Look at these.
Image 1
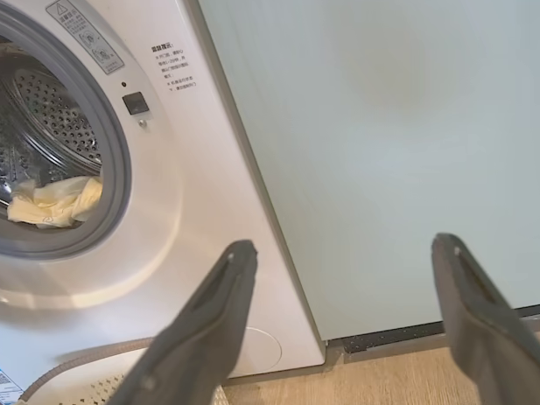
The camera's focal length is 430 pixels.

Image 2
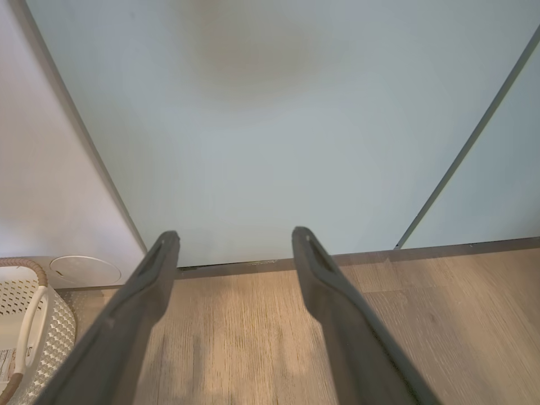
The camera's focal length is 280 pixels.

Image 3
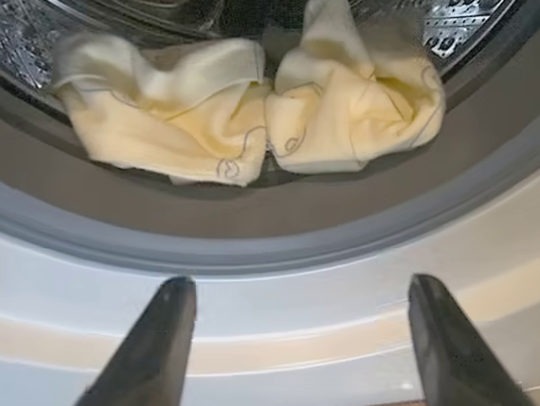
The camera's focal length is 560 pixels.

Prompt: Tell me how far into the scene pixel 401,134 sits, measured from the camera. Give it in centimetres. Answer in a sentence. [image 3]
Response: The camera is separated from pixel 401,134 by 27.5cm.

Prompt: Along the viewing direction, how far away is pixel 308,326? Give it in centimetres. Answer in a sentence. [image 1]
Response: The z-distance from the camera to pixel 308,326 is 63.1cm.

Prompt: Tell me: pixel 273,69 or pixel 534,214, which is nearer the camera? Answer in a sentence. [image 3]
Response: Checking pixel 273,69 against pixel 534,214, the one with less depth is pixel 534,214.

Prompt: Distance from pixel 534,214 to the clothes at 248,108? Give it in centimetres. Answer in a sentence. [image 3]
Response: The clothes at 248,108 and pixel 534,214 are 16.4cm apart.

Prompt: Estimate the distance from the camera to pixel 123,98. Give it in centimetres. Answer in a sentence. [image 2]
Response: The z-distance from the camera to pixel 123,98 is 22.5cm.

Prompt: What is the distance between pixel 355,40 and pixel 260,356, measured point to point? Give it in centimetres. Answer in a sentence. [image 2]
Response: Measured point to point, pixel 355,40 and pixel 260,356 are 45.0cm apart.

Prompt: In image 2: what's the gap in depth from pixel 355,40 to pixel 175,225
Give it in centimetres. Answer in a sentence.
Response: The depth of pixel 175,225 exceeds that of pixel 355,40 by 13.6cm.

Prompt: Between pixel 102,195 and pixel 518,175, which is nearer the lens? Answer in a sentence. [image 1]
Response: Pixel 518,175 and pixel 102,195 differ in depth, and the closer of them is pixel 518,175.

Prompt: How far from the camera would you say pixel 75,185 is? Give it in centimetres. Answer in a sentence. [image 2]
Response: Along the camera's viewing axis, pixel 75,185 is 28.6cm out.

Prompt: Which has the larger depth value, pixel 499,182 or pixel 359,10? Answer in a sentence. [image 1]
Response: Seen from the camera, of pixel 499,182 and pixel 359,10 the further one is pixel 499,182.

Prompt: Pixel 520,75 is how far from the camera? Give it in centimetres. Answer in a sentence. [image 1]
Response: The image puts pixel 520,75 at a depth of 40.4cm.

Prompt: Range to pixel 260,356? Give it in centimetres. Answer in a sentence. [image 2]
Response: Pixel 260,356 sits 44.9cm from the camera.

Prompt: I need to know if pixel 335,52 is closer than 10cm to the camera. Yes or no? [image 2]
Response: no

